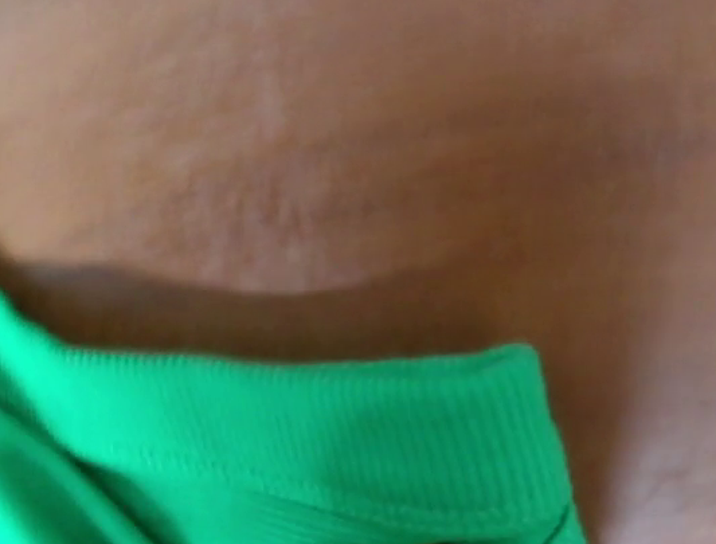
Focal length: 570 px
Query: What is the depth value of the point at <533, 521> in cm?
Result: Approx. 7.7cm
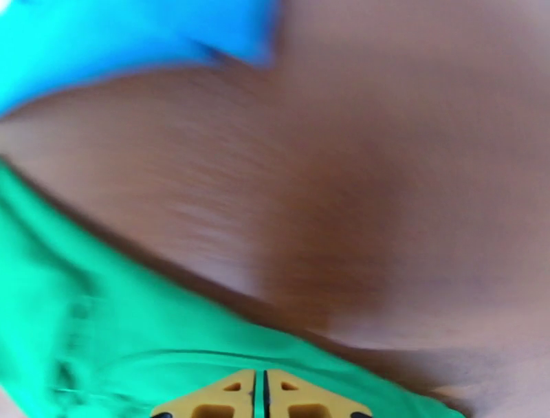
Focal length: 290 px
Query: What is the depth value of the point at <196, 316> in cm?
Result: Approx. 10.3cm
